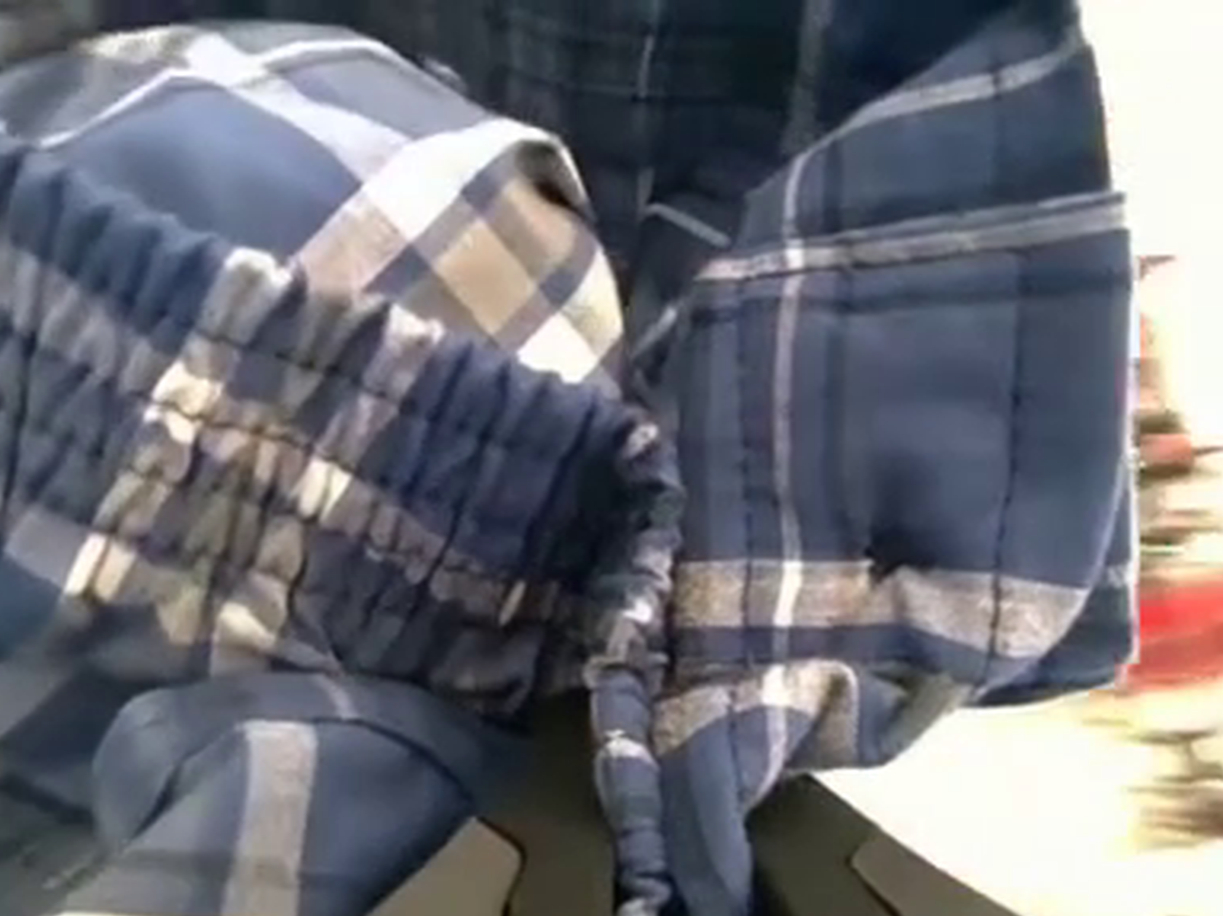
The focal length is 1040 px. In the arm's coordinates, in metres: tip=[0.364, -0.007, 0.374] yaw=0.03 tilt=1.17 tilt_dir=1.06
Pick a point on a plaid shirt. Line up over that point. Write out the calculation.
Plaid shirt: at (630, 751)
Going straight down, the gripper lands at: (625, 752)
Gap right in the picture ≈ -0.023 m
Gap up in the picture ≈ -0.011 m
Picture right, in the arm's axes = (cos(yaw), sin(yaw)) = (cos(0.03), sin(0.03)) = (1.000, 0.030)
Picture up, in the arm's axes = (-sin(yaw), cos(yaw)) = (-0.030, 1.000)
Move = gap right × picture right + gap up × picture up = -0.023 × (1.000, 0.030) + (-0.011) × (-0.030, 1.000) = (-0.023, -0.012) m
Target = tip + move = (0.364, -0.007) + (-0.023, -0.012) = (0.341, -0.019) m
Distance to move = √((-0.023)² + (-0.012)²) = 0.026 m
Lined up to begin with (within 0.02 m)? 0.026 ≥ 0.02, so no
